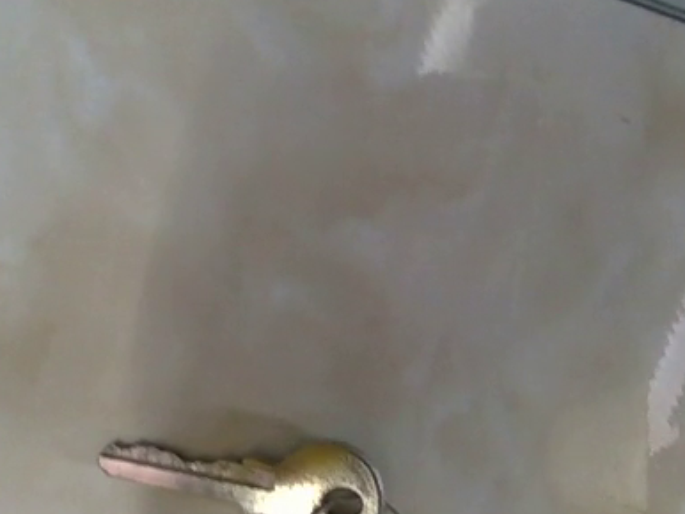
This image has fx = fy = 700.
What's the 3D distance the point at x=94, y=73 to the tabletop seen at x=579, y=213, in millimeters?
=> Around 71mm.
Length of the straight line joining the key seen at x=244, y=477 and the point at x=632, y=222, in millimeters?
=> approx 69mm
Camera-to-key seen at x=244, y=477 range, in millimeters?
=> Maybe 107mm.
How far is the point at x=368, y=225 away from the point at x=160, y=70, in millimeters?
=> About 36mm.
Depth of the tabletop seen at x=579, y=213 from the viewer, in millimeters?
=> 96mm.
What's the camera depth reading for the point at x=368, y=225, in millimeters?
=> I'd estimate 100mm.
